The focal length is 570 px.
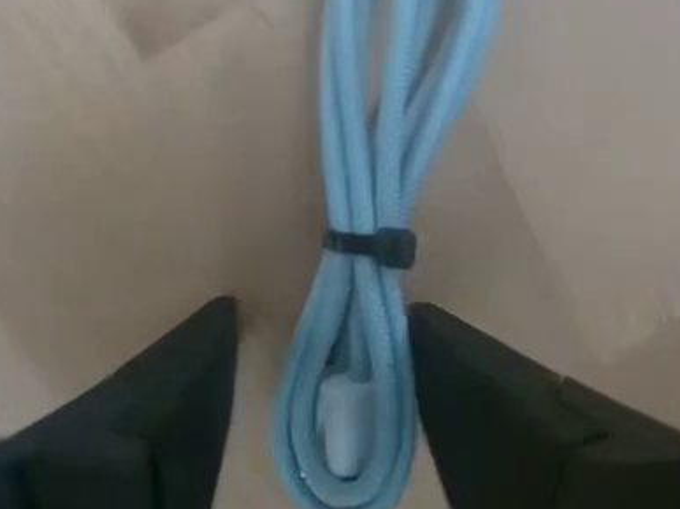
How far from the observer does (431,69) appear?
0.286 feet

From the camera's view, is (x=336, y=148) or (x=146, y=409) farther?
(x=336, y=148)

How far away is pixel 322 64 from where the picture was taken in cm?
8.2

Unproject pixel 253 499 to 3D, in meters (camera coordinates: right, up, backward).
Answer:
(-0.016, -0.045, -0.104)

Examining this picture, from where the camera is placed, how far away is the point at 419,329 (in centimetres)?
9.7

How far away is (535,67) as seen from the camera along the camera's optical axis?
0.096m

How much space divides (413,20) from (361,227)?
0.031 meters

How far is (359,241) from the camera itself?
8.5 cm

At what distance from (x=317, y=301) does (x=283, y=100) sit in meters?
0.030

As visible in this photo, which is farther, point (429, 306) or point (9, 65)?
point (429, 306)

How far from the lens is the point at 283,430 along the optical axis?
0.292 ft

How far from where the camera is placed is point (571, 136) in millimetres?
101

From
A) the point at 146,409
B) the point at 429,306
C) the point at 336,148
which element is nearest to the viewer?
the point at 146,409

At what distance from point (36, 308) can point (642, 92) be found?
106 mm

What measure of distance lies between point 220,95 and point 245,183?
14mm

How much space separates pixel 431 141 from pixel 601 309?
0.164 ft

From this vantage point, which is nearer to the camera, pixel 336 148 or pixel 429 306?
pixel 336 148

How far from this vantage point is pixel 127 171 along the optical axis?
0.084 meters

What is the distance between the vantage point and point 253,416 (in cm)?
9.7

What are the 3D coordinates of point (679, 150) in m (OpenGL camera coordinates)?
(0.059, 0.018, -0.107)

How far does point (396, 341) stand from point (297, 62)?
1.74 inches

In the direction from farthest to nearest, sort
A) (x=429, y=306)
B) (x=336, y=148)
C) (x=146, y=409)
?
(x=429, y=306) > (x=336, y=148) > (x=146, y=409)

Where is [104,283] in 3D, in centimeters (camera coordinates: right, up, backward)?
(-3.7, -0.5, -8.8)
